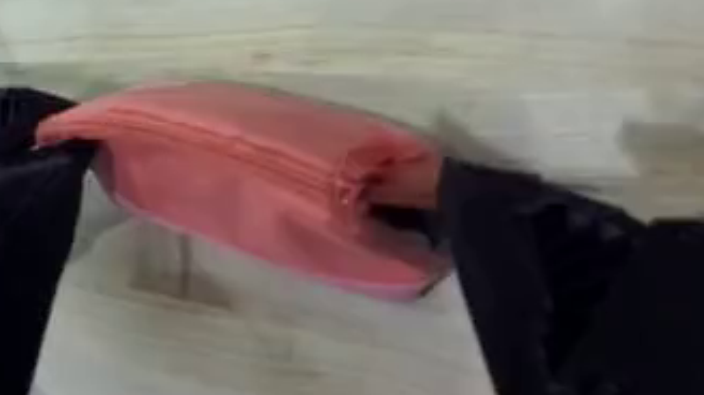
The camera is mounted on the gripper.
<question>From the camera, how far is pixel (346, 265) in millimeters?</question>
<answer>Around 370 mm</answer>
<question>Tell me the distance from the viewpoint to pixel (252, 71). Use millimeters.</question>
<answer>Around 439 mm</answer>
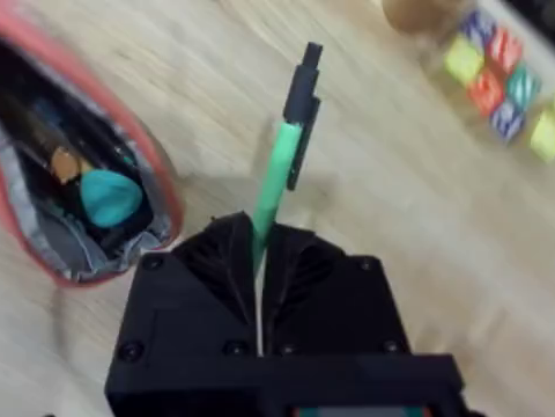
<question>From the camera, how far is pixel (504, 240) in millimeters?</question>
<answer>Around 414 mm</answer>
<question>Tell me the distance from the viewpoint to pixel (466, 373). Use millimeters.</question>
<answer>Around 405 mm</answer>
